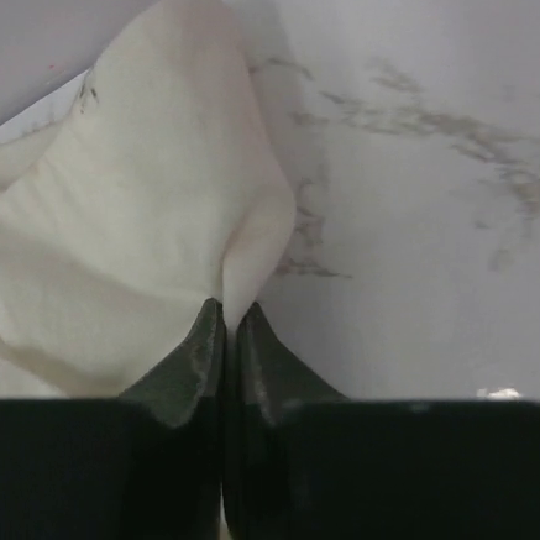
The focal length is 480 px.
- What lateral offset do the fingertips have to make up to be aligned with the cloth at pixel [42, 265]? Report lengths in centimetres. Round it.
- 7 cm left.
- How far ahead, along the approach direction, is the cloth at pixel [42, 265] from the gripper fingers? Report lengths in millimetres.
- 24 mm.
